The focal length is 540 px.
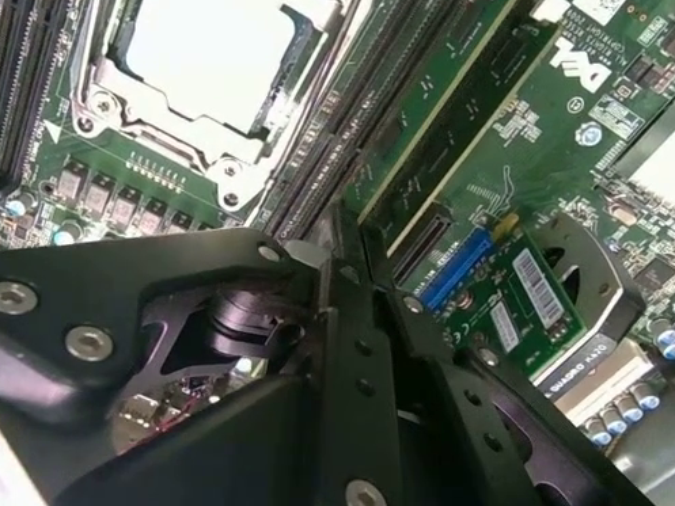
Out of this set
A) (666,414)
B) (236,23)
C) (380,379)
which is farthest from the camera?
(666,414)

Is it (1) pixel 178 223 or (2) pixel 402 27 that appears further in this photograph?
(1) pixel 178 223

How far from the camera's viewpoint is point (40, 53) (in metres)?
0.168

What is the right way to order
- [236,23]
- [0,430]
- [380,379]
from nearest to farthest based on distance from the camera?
[0,430] → [380,379] → [236,23]

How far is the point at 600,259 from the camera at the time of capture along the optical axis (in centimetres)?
14.7

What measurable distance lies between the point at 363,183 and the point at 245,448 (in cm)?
12.1

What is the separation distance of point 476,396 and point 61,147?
0.541 ft

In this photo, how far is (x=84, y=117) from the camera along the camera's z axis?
18.0 cm

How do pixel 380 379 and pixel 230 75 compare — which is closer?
pixel 380 379

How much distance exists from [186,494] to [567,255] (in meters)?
0.133

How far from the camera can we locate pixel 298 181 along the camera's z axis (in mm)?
192

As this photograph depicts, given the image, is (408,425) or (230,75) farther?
(230,75)

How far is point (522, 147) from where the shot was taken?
186 millimetres

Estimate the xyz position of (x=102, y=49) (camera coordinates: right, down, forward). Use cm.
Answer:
(-7.4, -6.4, 16.5)

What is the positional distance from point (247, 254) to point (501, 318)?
0.091m

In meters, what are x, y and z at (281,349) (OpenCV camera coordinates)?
(-0.012, 0.020, 0.114)

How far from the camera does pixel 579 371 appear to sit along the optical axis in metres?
0.145

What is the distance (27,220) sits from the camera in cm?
20.0

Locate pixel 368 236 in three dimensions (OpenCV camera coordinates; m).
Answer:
(0.009, -0.005, 0.155)

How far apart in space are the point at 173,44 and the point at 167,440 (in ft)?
0.435

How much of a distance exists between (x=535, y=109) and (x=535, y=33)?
0.037 metres

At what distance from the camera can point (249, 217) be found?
19.9 centimetres

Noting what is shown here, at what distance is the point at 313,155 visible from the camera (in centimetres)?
18.6
